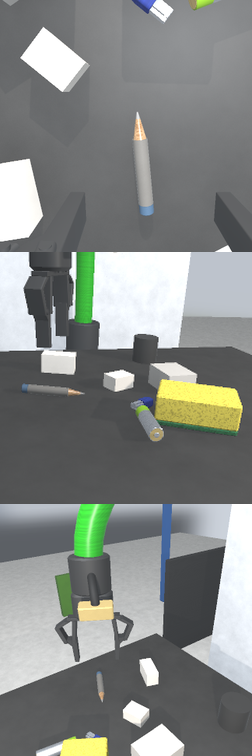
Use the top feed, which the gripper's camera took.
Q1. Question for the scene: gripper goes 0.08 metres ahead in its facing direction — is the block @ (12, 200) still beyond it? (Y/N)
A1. N

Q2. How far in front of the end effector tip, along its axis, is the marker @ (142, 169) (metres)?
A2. 0.068 metres.

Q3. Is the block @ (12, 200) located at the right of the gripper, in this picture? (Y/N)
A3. N

